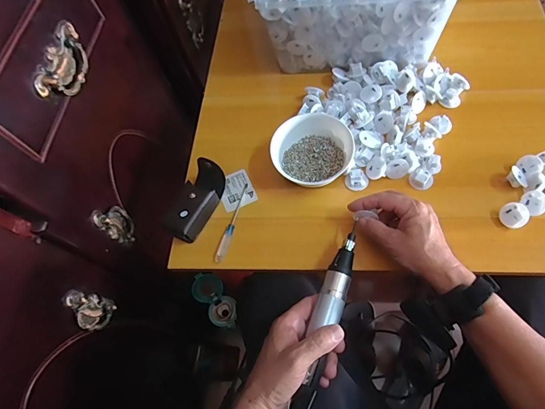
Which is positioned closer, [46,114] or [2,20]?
[2,20]

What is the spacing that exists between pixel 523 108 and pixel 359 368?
47.2cm

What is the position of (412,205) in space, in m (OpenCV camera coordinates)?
(0.166, 0.001, 0.410)

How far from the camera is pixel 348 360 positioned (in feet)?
1.571

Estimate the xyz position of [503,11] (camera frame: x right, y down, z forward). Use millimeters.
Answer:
(408, -339, 603)

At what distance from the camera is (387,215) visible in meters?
0.457

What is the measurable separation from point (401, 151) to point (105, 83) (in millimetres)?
395

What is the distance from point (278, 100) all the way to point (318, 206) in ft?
0.695

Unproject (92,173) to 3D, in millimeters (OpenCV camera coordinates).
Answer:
(-214, -37, 465)

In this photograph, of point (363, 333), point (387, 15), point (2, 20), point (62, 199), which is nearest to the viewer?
point (2, 20)

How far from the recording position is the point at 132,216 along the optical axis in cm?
55.0

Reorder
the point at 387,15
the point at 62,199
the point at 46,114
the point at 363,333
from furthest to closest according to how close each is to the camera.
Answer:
1. the point at 363,333
2. the point at 387,15
3. the point at 62,199
4. the point at 46,114

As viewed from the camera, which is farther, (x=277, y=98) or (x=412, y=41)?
(x=277, y=98)

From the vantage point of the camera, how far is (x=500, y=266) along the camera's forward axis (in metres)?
0.431

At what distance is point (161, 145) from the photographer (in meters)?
0.624

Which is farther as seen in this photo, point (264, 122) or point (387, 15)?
point (264, 122)

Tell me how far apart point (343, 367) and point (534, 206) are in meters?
0.328

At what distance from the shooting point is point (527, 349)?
1.074 ft

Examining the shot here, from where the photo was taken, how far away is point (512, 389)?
330 mm

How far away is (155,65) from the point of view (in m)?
0.586

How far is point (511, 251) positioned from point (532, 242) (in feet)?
0.099

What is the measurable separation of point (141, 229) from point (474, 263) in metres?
0.481

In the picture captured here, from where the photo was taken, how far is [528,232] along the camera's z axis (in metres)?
0.439
